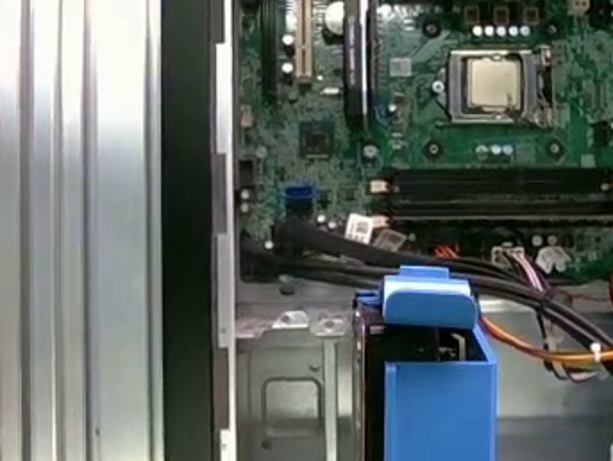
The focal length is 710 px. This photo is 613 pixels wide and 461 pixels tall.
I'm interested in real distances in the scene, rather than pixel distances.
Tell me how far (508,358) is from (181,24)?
0.927 ft

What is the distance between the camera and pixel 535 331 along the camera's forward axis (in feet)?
1.433

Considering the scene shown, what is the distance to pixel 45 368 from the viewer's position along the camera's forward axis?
1.492 ft

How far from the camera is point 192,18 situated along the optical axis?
28.4 cm

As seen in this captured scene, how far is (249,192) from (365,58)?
0.365ft

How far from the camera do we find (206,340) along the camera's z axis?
274 millimetres

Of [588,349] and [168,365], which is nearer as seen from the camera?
[168,365]

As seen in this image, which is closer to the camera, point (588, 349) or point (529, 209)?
point (588, 349)

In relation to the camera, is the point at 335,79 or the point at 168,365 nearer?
the point at 168,365

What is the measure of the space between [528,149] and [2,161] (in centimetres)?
33.0

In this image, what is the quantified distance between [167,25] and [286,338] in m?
0.220

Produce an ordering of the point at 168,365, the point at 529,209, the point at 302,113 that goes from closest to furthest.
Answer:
the point at 168,365 < the point at 529,209 < the point at 302,113

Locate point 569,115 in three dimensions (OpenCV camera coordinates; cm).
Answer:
(16.3, -7.2, 42.8)

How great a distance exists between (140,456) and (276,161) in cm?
20.2

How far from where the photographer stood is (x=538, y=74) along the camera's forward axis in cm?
42.6

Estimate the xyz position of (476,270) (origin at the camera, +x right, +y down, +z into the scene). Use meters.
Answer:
(0.090, 0.021, 0.366)

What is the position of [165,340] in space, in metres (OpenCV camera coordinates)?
(-0.053, 0.042, 0.274)

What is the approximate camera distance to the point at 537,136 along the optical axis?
0.428 metres

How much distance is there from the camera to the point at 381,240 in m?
0.370

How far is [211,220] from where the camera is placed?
27.9 centimetres

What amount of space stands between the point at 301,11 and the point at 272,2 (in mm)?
21

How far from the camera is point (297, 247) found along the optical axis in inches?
15.17

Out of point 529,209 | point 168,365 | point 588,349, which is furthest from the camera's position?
point 529,209
